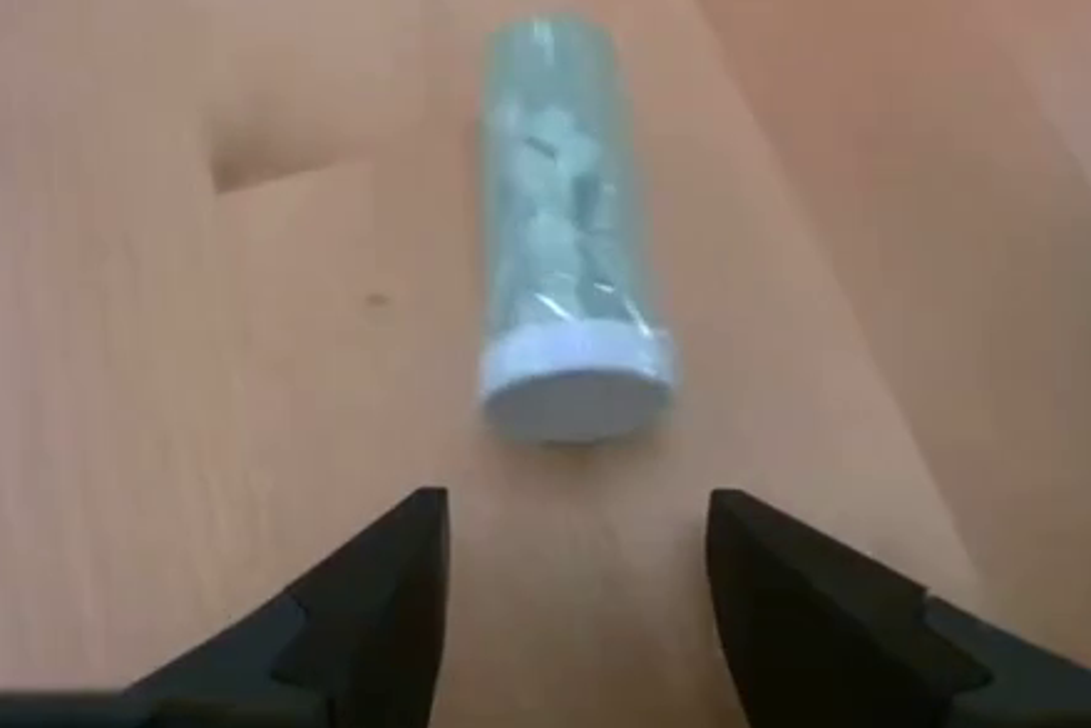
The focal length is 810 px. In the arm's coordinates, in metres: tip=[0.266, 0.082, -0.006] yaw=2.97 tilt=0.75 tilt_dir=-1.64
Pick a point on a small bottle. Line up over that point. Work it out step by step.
Small bottle: at (577, 354)
Going straight down, the gripper lands at: (592, 550)
Gap right in the image ≈ -0.001 m
Gap up in the image ≈ 0.018 m
Image right, in the arm's axes = (cos(yaw), sin(yaw)) = (cos(2.97), sin(2.97)) = (-0.985, 0.171)
Image up, in the arm's axes = (-sin(yaw), cos(yaw)) = (-0.171, -0.985)
Move = gap right · image right + gap up · image up = -0.001 · (-0.985, 0.171) + 0.018 · (-0.171, -0.985) = (-0.002, -0.018) m
New position = tip + move = (0.266, 0.082) + (-0.002, -0.018) = (0.264, 0.064) m
Length of the move = √((-0.002)² + (-0.018)²) = 0.018 m
Lined up before moving (within 0.02 m)? 0.018 < 0.02, so yes
